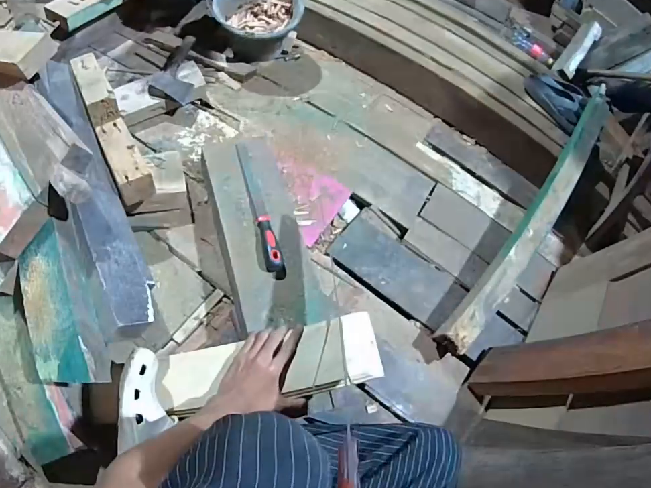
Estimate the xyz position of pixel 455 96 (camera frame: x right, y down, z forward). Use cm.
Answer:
(41.6, -42.6, 116.0)

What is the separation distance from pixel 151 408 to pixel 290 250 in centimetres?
36.3

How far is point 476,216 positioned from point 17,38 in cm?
112.2

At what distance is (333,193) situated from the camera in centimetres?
93.1

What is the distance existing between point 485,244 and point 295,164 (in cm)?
49.4

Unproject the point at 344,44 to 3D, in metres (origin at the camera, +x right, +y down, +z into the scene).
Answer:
(0.080, -0.578, 1.119)

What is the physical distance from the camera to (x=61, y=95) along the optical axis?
747 millimetres

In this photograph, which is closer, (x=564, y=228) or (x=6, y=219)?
(x=6, y=219)

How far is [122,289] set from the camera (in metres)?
0.544

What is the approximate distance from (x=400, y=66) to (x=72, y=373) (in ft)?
3.661

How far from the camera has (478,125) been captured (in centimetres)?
114.1

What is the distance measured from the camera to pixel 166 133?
0.907 meters

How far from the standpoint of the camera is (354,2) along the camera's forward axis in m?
1.155

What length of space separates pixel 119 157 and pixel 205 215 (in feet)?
0.706

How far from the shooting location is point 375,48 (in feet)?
3.622

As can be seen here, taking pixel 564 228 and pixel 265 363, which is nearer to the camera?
pixel 265 363

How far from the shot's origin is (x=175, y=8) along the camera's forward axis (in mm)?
1086

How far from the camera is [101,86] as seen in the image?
742 millimetres

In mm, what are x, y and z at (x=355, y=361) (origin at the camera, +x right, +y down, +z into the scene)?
(49, 171, 591)

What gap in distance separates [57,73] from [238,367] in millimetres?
835
